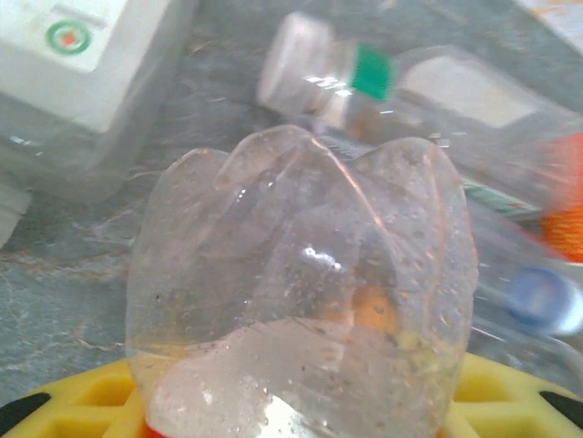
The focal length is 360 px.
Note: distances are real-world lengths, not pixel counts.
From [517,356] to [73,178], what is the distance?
24.8 centimetres

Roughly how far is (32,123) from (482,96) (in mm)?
184

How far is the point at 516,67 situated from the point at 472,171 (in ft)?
0.530

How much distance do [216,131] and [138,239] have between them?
0.062m

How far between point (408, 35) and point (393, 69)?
0.101 metres

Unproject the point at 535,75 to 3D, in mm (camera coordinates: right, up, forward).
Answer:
(193, 112, 276)

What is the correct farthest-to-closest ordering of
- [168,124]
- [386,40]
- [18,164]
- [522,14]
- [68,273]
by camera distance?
[522,14] → [386,40] → [168,124] → [68,273] → [18,164]

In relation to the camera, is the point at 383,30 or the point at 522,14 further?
the point at 522,14

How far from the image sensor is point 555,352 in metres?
0.228

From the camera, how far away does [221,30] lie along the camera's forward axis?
0.591 feet

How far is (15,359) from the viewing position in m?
0.126

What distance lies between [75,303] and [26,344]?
0.065 ft

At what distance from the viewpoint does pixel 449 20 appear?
24.9 centimetres

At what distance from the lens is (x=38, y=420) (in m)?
0.060

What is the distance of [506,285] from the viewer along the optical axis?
167 millimetres

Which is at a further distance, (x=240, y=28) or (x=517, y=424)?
(x=240, y=28)

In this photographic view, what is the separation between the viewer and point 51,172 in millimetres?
97

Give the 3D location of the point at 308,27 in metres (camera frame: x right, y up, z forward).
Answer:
(0.008, 0.076, 0.142)

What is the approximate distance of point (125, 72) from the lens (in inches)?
4.25

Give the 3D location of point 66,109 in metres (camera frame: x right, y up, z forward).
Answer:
(-0.062, 0.031, 0.100)

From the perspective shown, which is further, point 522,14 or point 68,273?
point 522,14

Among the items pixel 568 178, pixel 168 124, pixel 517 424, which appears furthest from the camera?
pixel 568 178

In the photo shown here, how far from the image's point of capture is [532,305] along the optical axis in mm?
165
